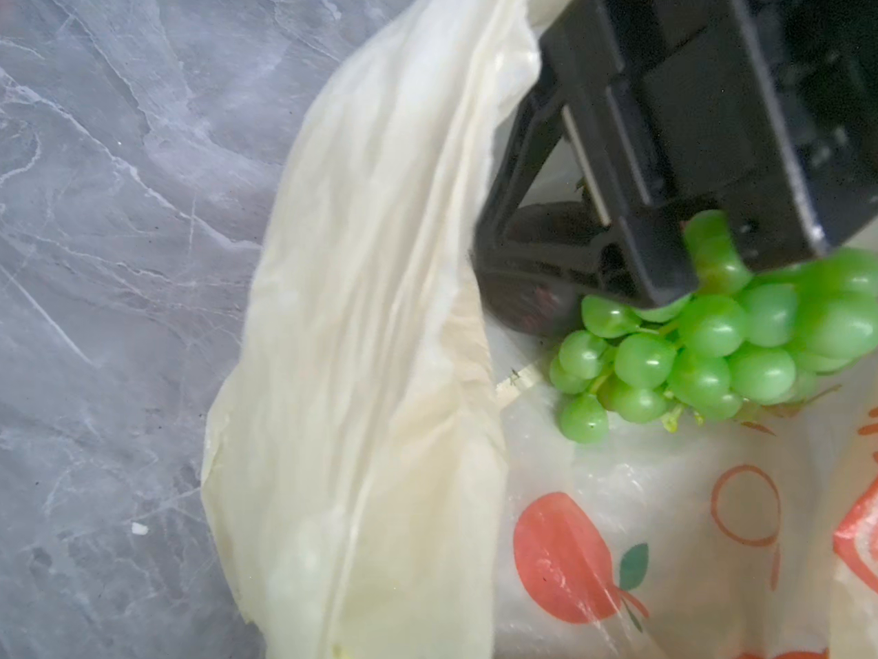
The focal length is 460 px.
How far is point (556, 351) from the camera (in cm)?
19.8
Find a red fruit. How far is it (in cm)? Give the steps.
Location: (562, 555)
Opposite edges: (522, 581), (604, 543)
Size in the image = sqrt((604 - 522)^2 + (581 - 543)^2) = 90 px
Actual size: about 3.6 cm
Depth = focal length * actual size / size in the image = 460 * 3.6 / 90 = 18.4 cm
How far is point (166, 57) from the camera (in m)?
0.280
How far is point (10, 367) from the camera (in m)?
0.185
